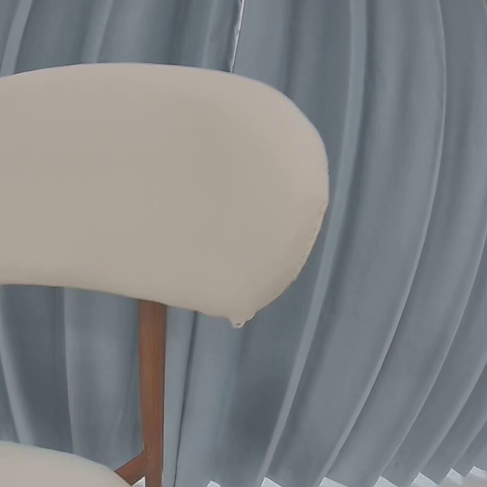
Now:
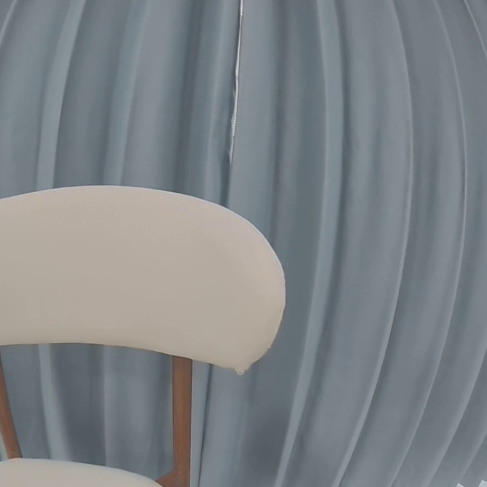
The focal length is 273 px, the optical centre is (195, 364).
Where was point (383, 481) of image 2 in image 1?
[379, 462]
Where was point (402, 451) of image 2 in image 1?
[402, 432]
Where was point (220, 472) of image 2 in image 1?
[202, 446]
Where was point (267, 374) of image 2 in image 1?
[261, 335]
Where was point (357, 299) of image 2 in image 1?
[373, 254]
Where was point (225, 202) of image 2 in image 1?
hidden
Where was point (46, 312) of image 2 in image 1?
out of view
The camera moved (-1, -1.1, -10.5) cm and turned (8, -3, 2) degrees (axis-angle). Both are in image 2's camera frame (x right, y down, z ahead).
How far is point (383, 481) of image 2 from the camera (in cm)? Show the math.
Same point in image 1: (379, 462)
Lens distortion: too large to triangulate
Estimated depth ~ 69.0 cm
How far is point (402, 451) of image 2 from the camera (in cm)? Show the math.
Same point in image 1: (402, 432)
Lens distortion: too large to triangulate
Estimated depth ~ 64.4 cm
